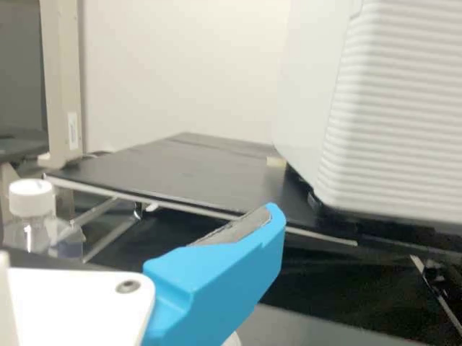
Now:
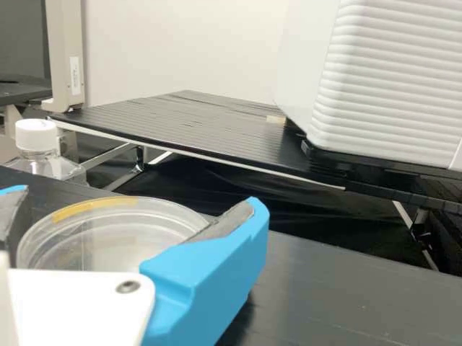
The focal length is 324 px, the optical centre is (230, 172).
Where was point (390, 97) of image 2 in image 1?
[400, 154]
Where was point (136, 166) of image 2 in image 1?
[134, 213]
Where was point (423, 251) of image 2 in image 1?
[438, 299]
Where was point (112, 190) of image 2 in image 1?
[110, 242]
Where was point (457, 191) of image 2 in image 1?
out of view
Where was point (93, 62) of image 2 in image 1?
[91, 107]
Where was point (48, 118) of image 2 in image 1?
[44, 176]
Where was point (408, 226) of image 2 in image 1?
[420, 270]
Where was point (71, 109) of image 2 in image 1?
[68, 164]
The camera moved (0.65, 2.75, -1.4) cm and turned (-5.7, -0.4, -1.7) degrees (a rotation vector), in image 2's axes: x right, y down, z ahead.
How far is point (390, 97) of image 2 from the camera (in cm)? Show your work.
Same point in image 1: (400, 154)
Lens distortion: small
Corrected for the turn = (400, 154) rotated by (5.7, 0.4, 1.7) degrees = (406, 126)
Disparity in y = 126 - 97 = 29 px
Pixels from centre = 126 - 172 = -46 px
Depth = (focal length * move down - pixels from centre * move ahead) / disparity = (324 * 2.75 - (-46) * (-1.4)) / 29 = (891 - 64.4) / 29 = 826.6 / 29 = 28.5 cm
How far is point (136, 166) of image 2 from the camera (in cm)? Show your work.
Same point in image 1: (134, 213)
Lens distortion: small
Corrected for the turn = (134, 213) rotated by (5.7, 0.4, 1.7) degrees = (136, 178)
Disparity in y = 178 - 166 = 12 px
Pixels from centre = 178 - 172 = 6 px
Depth = (focal length * move down - pixels from centre * move ahead) / disparity = (324 * 2.75 - 6 * (-1.4)) / 12 = (891 - (-8.4)) / 12 = 899.4 / 12 = 75.0 cm
